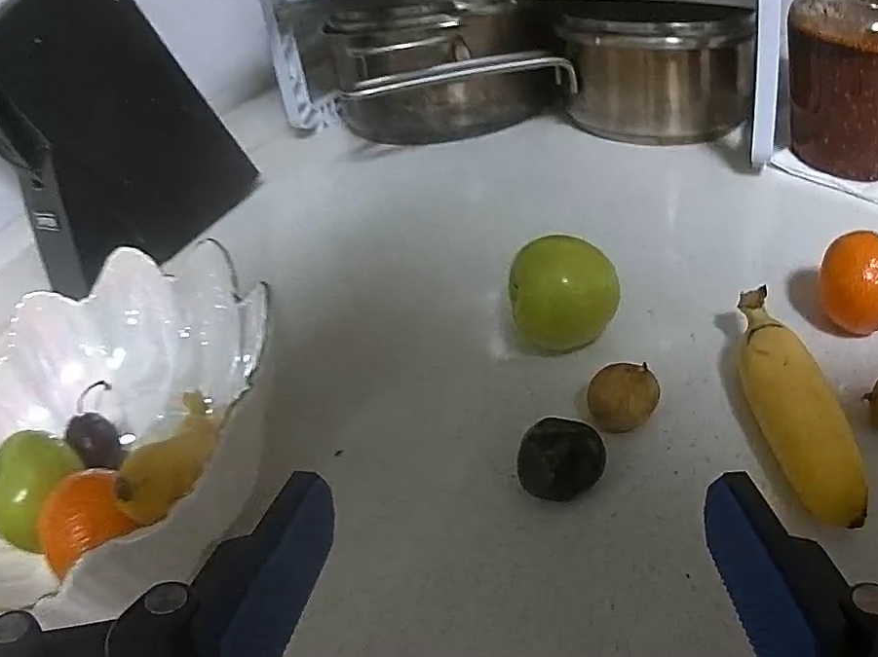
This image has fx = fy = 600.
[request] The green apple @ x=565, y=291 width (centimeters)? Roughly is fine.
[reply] 5 cm.
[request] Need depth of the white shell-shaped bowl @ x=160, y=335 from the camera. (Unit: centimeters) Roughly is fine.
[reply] 25 cm.
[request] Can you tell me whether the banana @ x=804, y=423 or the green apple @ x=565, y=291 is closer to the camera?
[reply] The banana.
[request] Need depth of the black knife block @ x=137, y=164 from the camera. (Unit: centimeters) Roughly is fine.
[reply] 32 cm.
